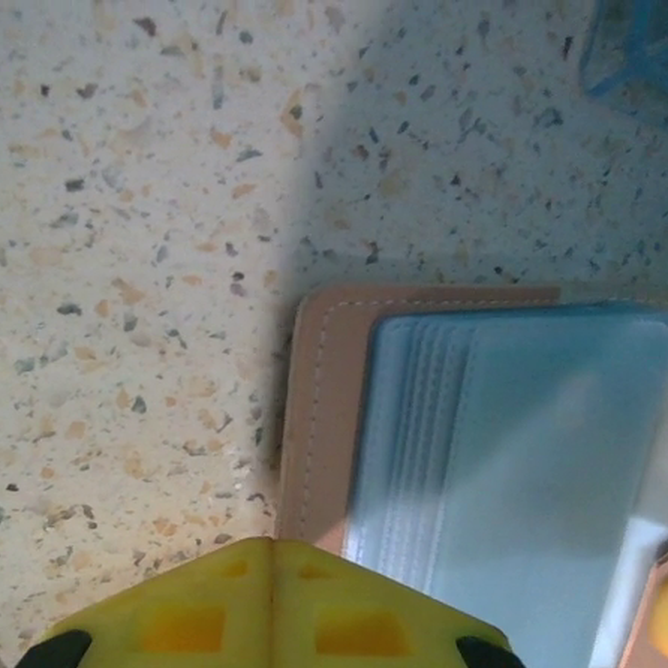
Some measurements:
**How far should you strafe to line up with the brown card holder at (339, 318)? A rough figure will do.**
Right 1 cm

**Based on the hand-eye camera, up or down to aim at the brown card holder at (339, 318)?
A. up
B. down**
A. up

